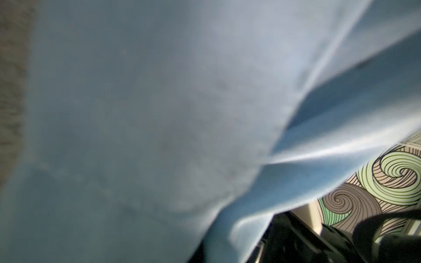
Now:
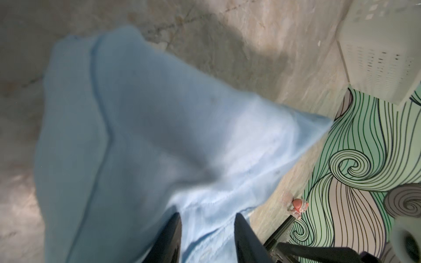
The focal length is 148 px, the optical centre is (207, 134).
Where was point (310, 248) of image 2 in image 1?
moved
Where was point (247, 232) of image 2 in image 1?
on the gripper
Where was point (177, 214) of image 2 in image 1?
moved
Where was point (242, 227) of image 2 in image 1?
on the gripper
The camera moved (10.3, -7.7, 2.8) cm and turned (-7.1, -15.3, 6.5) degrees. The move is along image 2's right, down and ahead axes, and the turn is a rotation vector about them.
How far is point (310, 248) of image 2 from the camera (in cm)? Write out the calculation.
Match in image 1: it moved, so can't triangulate
Estimated depth ≈ 16.3 cm
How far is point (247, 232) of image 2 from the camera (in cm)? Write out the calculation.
Match in image 1: it moves with the camera, so can't triangulate
Estimated depth ≈ 7.5 cm
